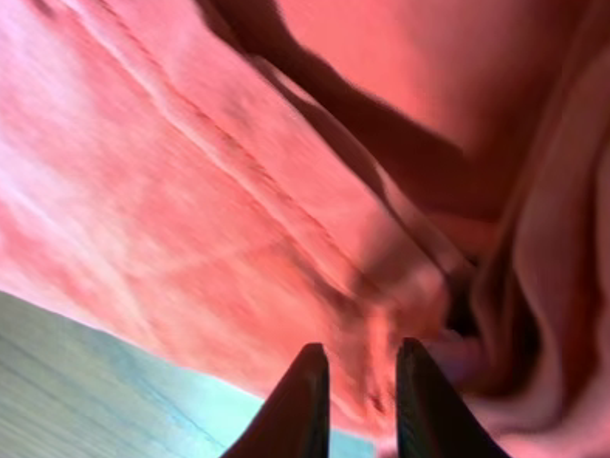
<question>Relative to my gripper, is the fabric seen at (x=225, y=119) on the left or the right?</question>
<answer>left</answer>
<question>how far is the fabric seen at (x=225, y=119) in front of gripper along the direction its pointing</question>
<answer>approximately 23 millimetres</answer>
